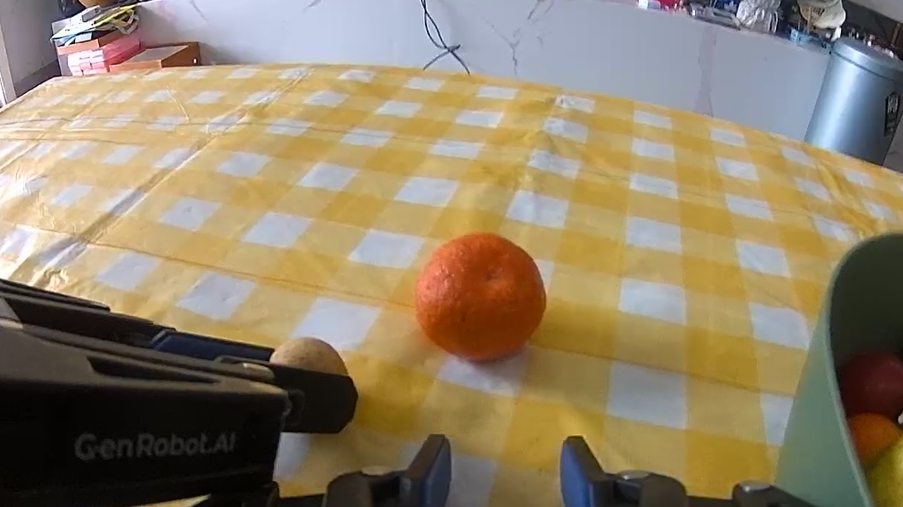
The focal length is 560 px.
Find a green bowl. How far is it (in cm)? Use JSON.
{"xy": [898, 261], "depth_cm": 15.9}
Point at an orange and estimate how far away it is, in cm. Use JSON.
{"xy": [480, 291], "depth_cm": 19.0}
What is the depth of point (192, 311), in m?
0.218
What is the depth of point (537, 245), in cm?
27.0
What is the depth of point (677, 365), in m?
0.216
